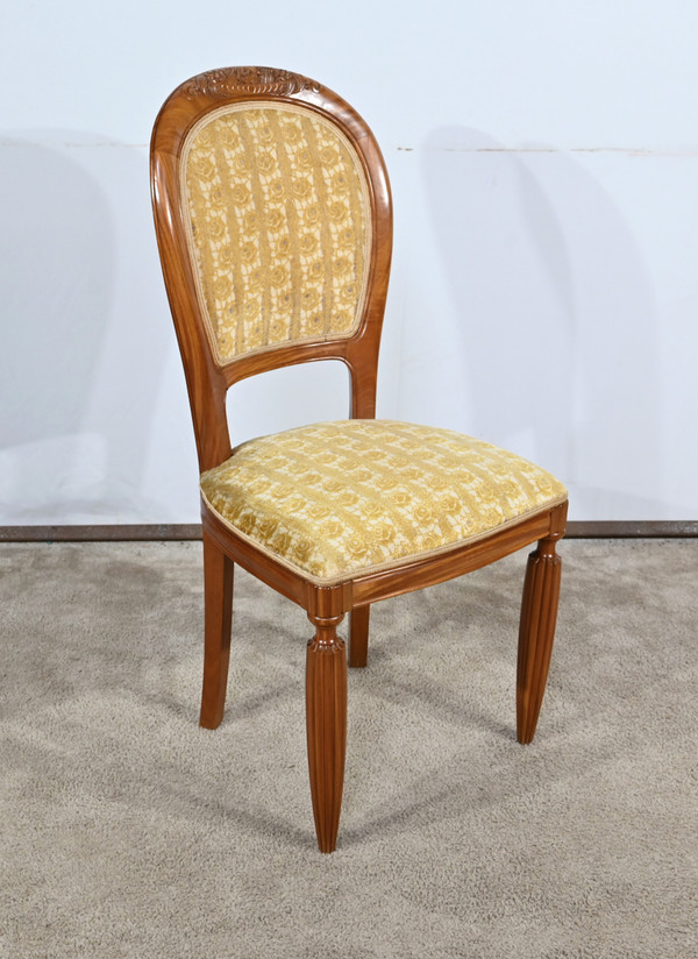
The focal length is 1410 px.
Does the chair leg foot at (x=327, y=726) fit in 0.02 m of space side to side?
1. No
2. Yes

1.

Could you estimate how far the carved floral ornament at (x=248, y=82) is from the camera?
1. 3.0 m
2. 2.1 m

2.

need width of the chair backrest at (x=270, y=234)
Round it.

0.4 m.

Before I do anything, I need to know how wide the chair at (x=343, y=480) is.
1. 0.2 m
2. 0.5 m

2.

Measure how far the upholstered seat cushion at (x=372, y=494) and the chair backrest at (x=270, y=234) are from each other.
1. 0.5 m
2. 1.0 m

1.

